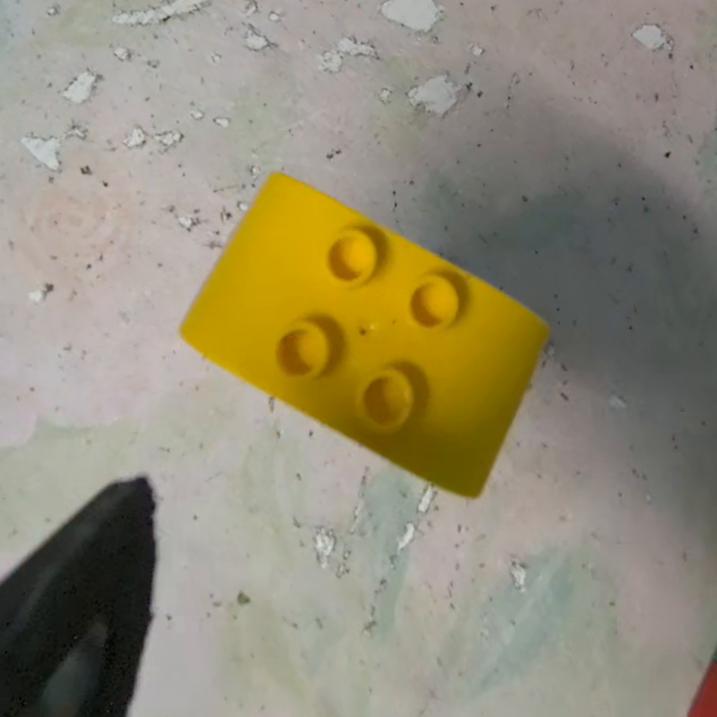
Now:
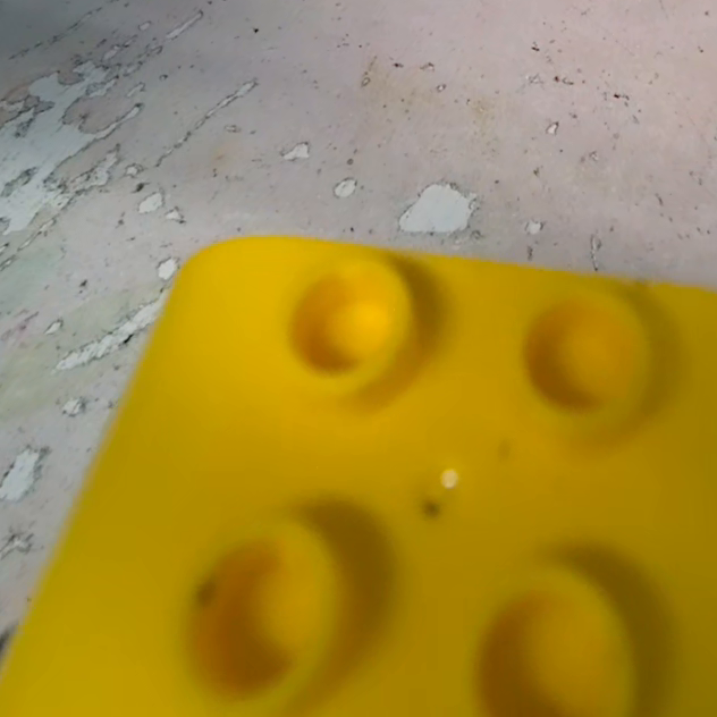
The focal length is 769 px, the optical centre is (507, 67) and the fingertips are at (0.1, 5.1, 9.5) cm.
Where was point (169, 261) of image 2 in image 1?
out of view
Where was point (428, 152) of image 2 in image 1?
out of view
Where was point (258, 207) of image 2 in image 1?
out of view
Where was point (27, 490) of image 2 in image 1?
[85, 99]
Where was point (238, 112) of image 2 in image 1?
out of view
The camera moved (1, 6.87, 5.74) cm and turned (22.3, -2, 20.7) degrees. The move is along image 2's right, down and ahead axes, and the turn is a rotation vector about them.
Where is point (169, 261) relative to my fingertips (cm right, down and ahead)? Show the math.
In image 1: out of view, so can't triangulate
Depth by eye ~ 24.0 cm
Right of the camera ~ -10.6 cm
Down from the camera ~ 5.7 cm
From the fingertips = (right, down, depth) - fingertips = (-10.6, 5.7, 24.0) - (0.1, 5.1, 9.5) = (-10.7, 0.6, 14.5) cm
Between the fingers? no
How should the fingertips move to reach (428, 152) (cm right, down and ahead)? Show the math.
In image 1: out of view, so can't triangulate
Depth by eye ~ 25.9 cm
Right of the camera ~ -2.7 cm
Down from the camera ~ 2.7 cm
From the fingertips = (right, down, depth) - fingertips = (-2.7, 2.7, 25.9) - (0.1, 5.1, 9.5) = (-2.8, -2.4, 16.4) cm
Between the fingers? no
